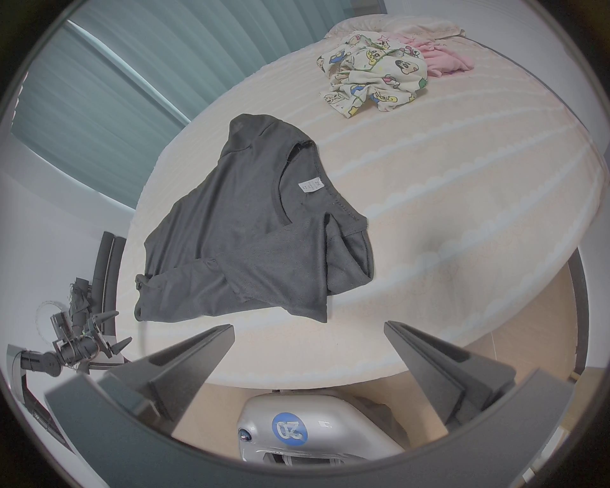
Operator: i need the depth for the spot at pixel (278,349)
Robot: About 17.0 centimeters
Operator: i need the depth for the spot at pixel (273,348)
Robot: About 17.2 centimeters
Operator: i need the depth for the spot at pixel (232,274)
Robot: About 21.5 centimeters
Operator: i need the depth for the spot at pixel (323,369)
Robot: About 14.7 centimeters
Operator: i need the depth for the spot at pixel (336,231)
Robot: About 18.3 centimeters
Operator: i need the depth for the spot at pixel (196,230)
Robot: About 29.6 centimeters
